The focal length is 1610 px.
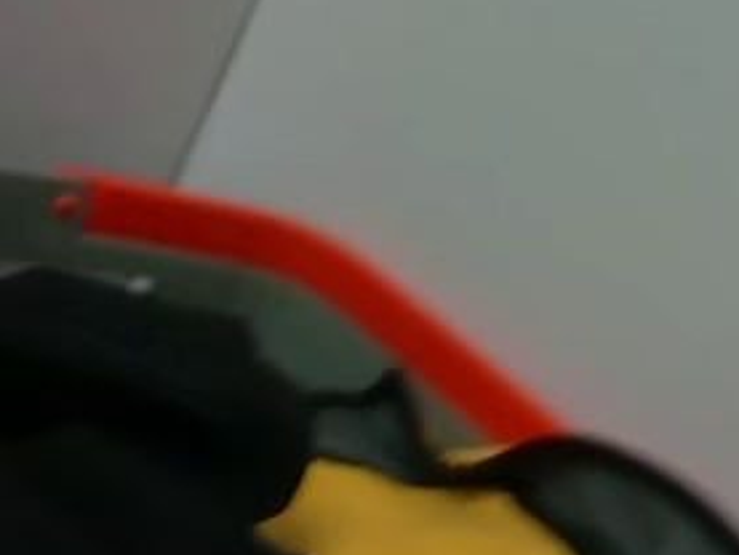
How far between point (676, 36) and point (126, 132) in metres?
0.29

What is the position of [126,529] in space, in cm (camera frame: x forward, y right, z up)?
(44.2, -6.4, -6.6)

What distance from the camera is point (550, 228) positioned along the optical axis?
2.133 ft

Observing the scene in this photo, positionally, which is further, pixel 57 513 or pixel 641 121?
pixel 641 121

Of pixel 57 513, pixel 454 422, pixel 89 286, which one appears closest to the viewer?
pixel 57 513

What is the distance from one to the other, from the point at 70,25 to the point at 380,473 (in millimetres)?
252

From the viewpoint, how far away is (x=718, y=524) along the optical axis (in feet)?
1.84

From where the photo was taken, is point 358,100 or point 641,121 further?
point 358,100

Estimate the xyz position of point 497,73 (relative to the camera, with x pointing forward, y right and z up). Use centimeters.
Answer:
(67.1, 5.3, 8.6)

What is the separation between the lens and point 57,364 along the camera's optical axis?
1.665 feet

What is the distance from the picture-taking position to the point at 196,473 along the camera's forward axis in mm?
510

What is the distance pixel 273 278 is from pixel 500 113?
12.9 cm

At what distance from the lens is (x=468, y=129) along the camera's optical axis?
0.68m

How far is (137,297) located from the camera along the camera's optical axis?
584mm

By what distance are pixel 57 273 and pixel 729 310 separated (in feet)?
0.80

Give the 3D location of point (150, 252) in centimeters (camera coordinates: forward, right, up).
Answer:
(68.6, -9.1, 1.1)

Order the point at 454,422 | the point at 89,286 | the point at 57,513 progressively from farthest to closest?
the point at 454,422 → the point at 89,286 → the point at 57,513

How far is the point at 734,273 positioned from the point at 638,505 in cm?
9.2

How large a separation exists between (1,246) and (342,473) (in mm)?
159

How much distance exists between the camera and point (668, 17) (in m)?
0.62

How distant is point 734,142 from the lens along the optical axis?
59.5 cm

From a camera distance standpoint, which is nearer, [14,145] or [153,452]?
[153,452]

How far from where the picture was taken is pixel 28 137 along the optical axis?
0.75m
